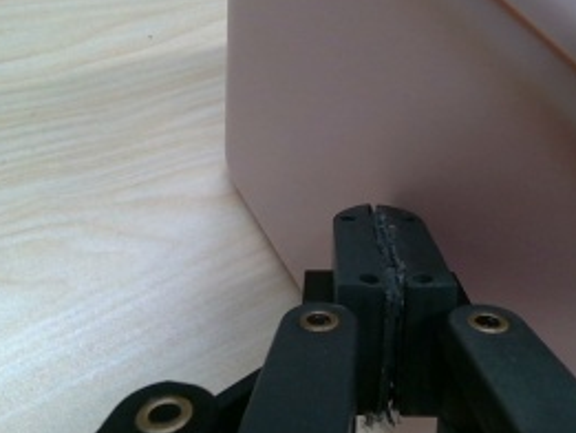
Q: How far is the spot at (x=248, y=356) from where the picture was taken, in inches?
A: roughly 6.3 inches
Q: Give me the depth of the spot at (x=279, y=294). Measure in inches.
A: roughly 6.9 inches
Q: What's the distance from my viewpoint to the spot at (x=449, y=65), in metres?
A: roughly 0.078 metres
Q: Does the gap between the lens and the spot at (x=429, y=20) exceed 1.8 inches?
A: yes
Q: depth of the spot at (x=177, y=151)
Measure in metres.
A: roughly 0.208 metres
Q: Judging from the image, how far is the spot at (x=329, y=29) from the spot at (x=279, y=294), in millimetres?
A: roughly 102 millimetres
